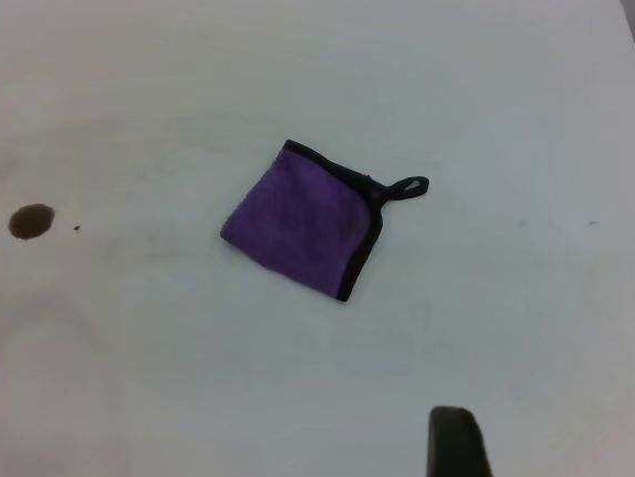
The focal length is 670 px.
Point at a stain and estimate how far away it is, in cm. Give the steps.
Location: (32, 220)
Opposite edges: (9, 221), (52, 221)
Size in the image = 52 - 9 = 43 px
True size: about 3.5 cm
Depth = focal length * true size / size in the image = 670 * 3.5 / 43 = 54.5 cm
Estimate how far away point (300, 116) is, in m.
0.624
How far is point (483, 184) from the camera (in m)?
0.589
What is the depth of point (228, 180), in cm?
58.4
